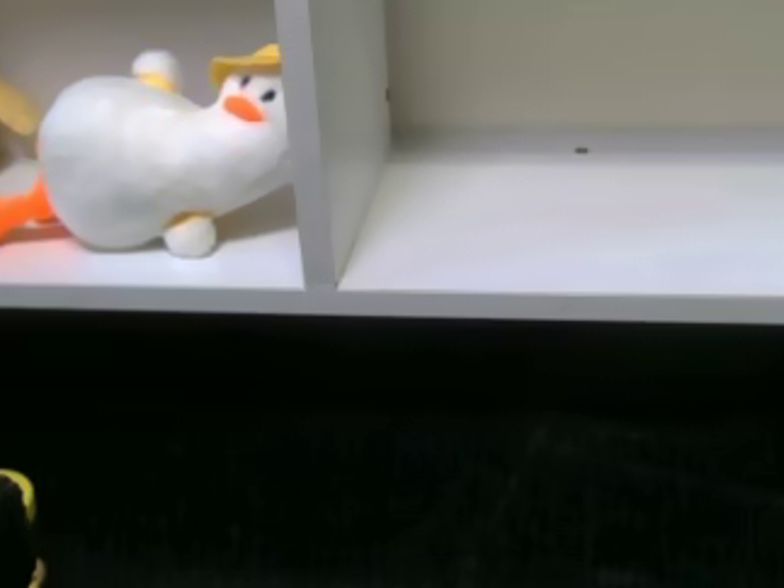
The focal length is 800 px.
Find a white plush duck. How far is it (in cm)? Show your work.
Position in the image: (156, 161)
Edges: (106, 79), (116, 248)
Size in pixels = sqrt((116 - 106)**2 + (248 - 79)**2) = 169 px
True size ~ 7.4 cm
Depth = focal length * true size / size in pixels = 800 * 7.4 / 169 = 35.0 cm
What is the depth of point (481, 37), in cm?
46.7
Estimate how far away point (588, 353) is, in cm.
42.3
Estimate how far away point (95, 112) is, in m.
0.334
